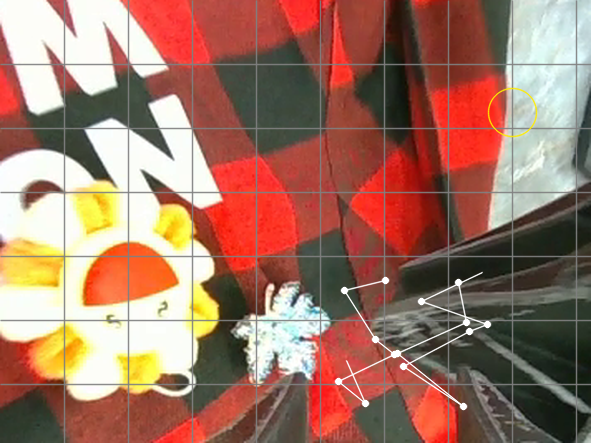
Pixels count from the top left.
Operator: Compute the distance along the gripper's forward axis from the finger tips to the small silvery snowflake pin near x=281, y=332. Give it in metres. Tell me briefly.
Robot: Approximately 0.070 m.
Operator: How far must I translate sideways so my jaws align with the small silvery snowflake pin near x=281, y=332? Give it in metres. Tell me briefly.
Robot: 0.038 m left to line up with the small silvery snowflake pin near x=281, y=332.
